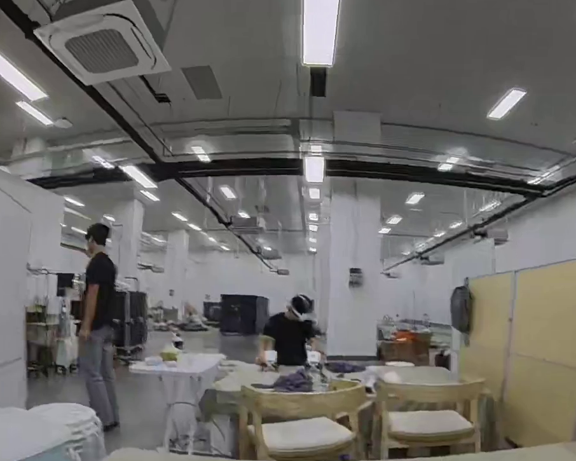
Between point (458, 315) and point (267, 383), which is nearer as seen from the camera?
point (267, 383)

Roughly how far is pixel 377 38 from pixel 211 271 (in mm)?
6733

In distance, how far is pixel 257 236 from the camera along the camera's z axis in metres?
9.392

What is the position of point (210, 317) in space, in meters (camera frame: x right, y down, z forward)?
(-2.049, 2.219, 9.153)

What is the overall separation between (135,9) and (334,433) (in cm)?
333.3

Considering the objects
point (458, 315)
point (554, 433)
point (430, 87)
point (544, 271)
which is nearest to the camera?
point (554, 433)

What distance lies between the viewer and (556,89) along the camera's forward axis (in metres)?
5.382

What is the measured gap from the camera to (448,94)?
21.294ft

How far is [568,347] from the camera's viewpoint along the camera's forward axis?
166.7 centimetres

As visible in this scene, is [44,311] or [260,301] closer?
[44,311]

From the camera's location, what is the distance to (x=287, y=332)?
3371 mm

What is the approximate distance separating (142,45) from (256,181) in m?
6.616

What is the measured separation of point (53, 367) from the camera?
438.0cm

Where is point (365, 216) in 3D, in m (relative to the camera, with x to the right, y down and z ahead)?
(1.560, -0.307, 7.288)

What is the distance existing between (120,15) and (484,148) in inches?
323.47

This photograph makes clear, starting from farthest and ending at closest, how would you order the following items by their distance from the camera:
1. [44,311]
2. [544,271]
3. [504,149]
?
[504,149], [44,311], [544,271]

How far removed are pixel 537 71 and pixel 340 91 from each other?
3.752m

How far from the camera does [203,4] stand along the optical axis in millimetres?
4727

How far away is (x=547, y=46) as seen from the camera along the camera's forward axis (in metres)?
4.434

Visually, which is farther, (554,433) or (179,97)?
(179,97)

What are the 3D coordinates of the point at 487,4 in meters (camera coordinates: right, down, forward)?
(2.625, -3.367, 4.037)

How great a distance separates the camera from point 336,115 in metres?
7.797

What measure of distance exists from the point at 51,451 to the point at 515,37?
671.4 cm
